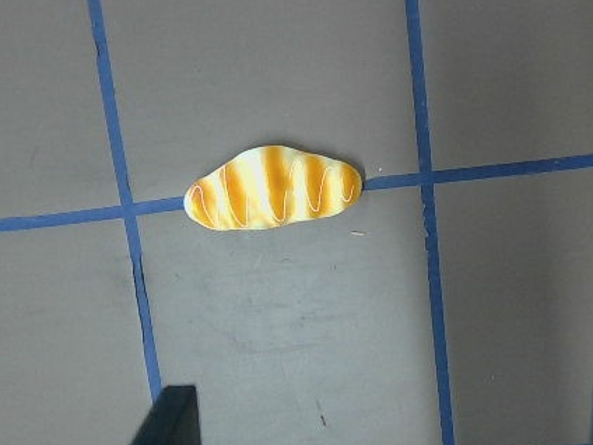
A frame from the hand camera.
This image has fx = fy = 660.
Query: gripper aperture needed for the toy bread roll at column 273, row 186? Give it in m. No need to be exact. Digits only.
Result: 0.06
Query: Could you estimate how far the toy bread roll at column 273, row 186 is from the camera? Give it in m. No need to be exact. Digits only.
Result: 0.48
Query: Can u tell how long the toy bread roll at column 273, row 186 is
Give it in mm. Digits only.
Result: 131
